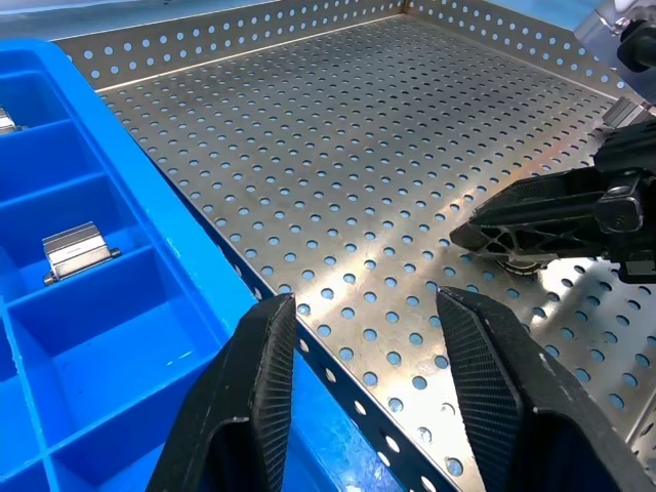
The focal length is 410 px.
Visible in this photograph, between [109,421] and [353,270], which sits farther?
[353,270]

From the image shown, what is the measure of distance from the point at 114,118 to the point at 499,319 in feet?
0.58

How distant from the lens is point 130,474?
14.2 centimetres

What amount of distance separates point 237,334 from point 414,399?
0.433 ft

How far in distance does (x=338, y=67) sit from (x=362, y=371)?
1.105 feet

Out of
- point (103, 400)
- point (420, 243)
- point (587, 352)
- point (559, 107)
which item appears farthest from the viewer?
point (559, 107)

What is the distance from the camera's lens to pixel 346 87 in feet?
1.29

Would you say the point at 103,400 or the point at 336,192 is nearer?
the point at 103,400

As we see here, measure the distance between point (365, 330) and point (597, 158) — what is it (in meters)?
0.13

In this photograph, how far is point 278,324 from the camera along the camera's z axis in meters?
0.09

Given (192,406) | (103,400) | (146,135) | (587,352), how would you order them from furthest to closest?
1. (146,135)
2. (587,352)
3. (103,400)
4. (192,406)

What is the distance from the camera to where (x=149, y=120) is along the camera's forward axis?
13.02 inches

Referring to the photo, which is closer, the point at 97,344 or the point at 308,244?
the point at 97,344

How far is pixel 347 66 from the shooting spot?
0.42m

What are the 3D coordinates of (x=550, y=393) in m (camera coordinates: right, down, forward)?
(0.035, 0.023, 0.063)

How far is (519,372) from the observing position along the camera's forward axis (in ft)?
0.22

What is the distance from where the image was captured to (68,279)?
15.0 cm

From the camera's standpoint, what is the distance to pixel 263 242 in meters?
0.25

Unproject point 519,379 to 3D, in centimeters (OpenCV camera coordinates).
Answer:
(3.1, 2.2, 6.6)

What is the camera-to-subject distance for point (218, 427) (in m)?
0.06

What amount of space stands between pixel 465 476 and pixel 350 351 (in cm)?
7.3

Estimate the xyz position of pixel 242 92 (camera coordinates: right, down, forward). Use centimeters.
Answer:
(-8.0, -14.5, 37.1)

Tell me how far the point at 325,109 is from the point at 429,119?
0.10 meters
